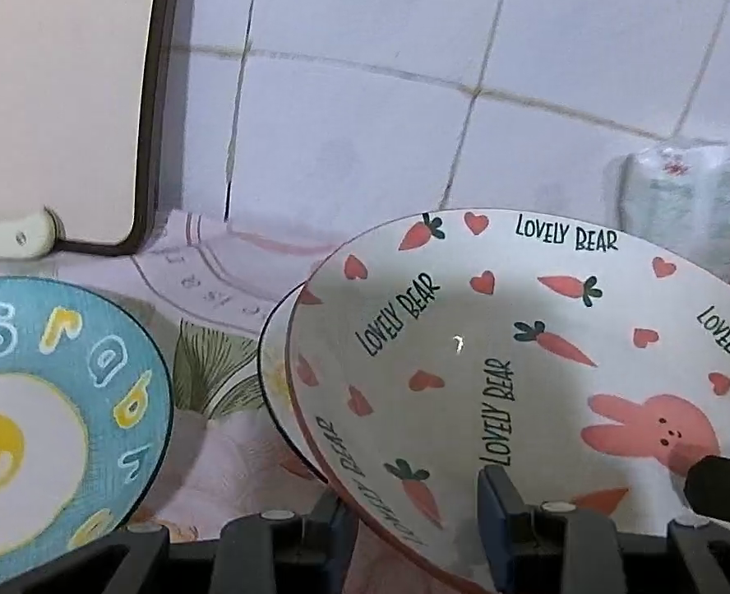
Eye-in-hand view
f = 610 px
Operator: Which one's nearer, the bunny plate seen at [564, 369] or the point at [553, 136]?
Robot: bunny plate seen at [564, 369]
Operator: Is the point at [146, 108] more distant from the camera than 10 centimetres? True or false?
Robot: True
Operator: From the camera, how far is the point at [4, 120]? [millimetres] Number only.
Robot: 337
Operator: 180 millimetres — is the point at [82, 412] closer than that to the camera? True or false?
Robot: False
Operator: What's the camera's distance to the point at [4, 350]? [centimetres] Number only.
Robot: 28.1
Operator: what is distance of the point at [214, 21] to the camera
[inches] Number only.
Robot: 14.1
